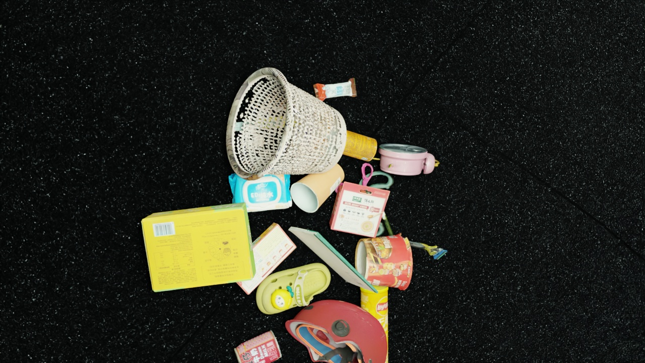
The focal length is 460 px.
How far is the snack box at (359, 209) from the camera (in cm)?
110.4
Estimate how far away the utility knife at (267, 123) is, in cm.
106.4
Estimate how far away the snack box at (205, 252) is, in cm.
96.8
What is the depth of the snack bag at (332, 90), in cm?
110.0
